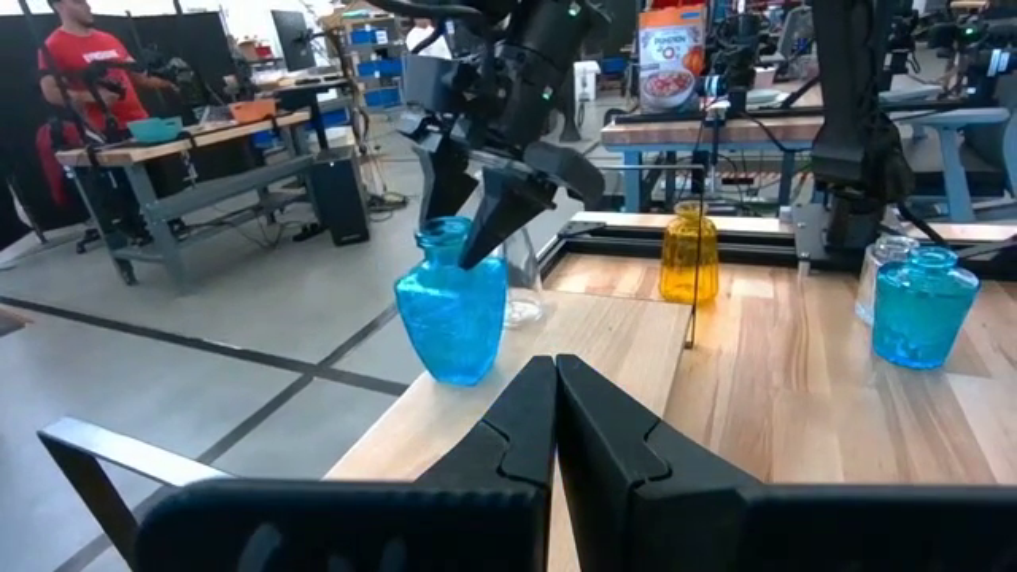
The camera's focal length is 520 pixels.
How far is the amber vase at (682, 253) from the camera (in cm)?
55.9
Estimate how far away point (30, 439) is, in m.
1.894
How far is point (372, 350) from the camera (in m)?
2.209
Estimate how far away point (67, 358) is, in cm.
243.9
